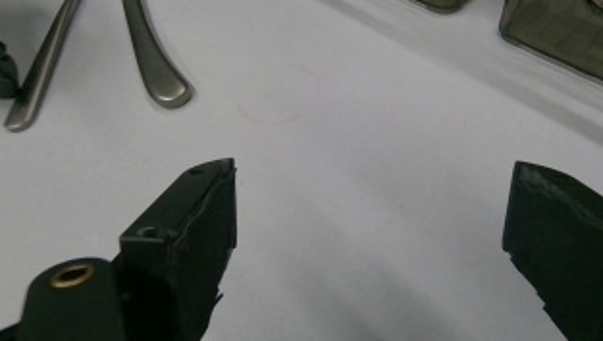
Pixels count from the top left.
**Say which is nearer to the lens: point (461,318) or point (174,326). Return JSON.**
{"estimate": "point (174,326)"}

**Say which is nearer to the lens: point (509,49) or point (147,243). Return JSON.**
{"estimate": "point (147,243)"}

**Say which is nearer to the lens: point (411,180) or point (24,151). Return JSON.**
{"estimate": "point (411,180)"}

**Point (128,174) — depth? (Unit: cm) Return JSON.**
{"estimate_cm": 18.6}

**Judging from the image, how far is point (24,151) from point (147,243)? (Unit: cm) Return JSON.**
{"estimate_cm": 17.8}

**Find the distance between point (509,49) and point (411,180). (Unit: cm) Return JSON.**
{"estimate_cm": 8.9}

